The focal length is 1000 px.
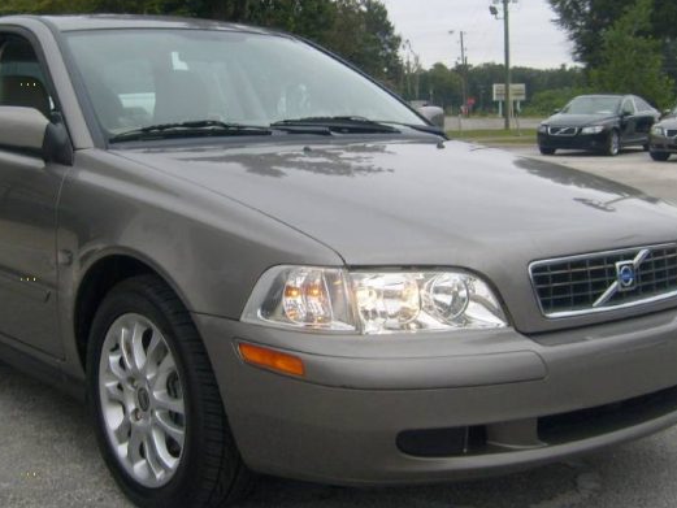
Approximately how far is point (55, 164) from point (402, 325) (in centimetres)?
151

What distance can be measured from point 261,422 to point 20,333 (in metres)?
1.43

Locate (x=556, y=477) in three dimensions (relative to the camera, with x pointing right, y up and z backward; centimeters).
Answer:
(72, -74, -339)

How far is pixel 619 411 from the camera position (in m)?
2.95

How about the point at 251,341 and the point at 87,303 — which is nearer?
the point at 251,341

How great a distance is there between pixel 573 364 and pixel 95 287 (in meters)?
1.54

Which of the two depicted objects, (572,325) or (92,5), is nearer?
(572,325)

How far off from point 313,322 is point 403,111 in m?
2.14

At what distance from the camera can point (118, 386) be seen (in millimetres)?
3159

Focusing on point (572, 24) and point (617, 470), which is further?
point (572, 24)

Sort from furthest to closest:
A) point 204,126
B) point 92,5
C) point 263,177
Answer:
point 92,5, point 204,126, point 263,177

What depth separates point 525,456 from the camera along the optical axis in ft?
8.84

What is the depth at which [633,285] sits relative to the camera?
2.95 meters

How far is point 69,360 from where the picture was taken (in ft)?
11.2

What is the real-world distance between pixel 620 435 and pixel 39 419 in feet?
7.37

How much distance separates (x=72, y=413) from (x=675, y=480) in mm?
2265

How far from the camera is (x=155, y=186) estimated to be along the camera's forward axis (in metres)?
3.05

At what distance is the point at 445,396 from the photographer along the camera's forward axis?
2.55 m

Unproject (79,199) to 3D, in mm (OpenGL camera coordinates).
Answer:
(-855, 180, -3266)

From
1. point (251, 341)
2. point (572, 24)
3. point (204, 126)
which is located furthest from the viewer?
point (572, 24)

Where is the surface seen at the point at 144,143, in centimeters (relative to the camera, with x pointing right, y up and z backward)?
(-68, 39, -346)

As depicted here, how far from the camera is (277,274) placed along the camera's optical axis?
104 inches

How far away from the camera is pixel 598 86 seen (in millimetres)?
37174
